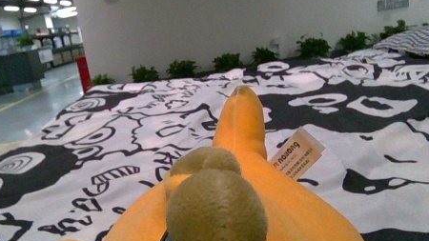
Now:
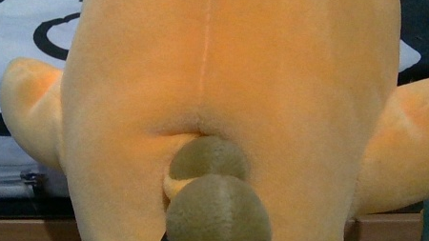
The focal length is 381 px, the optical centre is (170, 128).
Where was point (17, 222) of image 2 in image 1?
out of view
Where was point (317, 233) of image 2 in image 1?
out of view
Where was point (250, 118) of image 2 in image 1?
out of view
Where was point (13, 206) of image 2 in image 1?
out of view
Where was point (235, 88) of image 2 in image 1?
out of view
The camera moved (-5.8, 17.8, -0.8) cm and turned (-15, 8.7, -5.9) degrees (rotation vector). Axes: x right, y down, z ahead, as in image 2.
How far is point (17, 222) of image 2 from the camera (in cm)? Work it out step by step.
In image 1: out of view, so can't triangulate
Depth ≈ 26.2 cm
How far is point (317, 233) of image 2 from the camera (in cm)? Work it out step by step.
In image 1: out of view, so can't triangulate
Depth ≈ 10.2 cm
